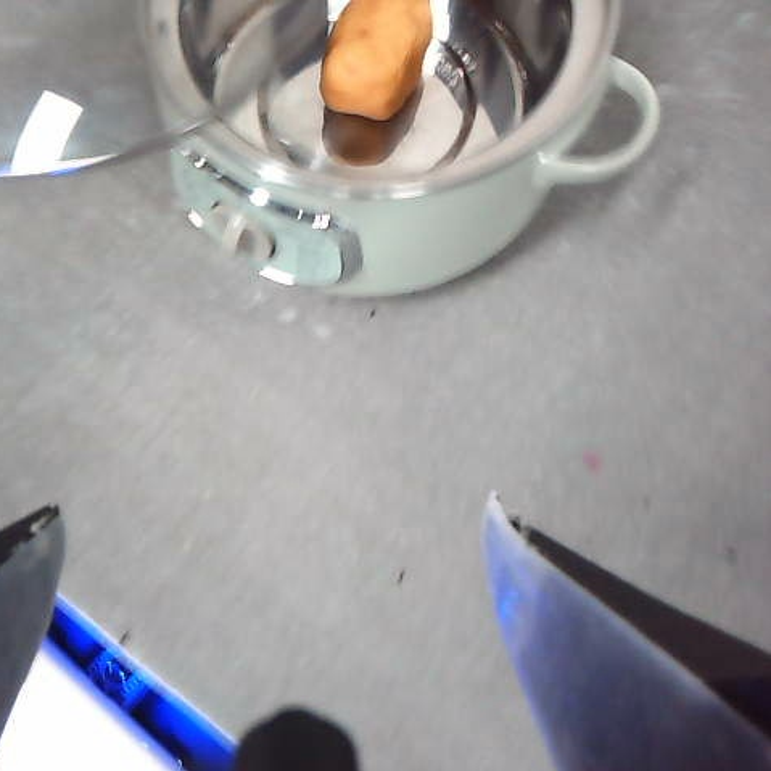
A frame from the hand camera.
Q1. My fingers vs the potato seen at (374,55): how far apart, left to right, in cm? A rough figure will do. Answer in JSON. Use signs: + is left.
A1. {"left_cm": -5}

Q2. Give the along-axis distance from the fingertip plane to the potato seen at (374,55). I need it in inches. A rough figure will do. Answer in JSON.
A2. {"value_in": 13}

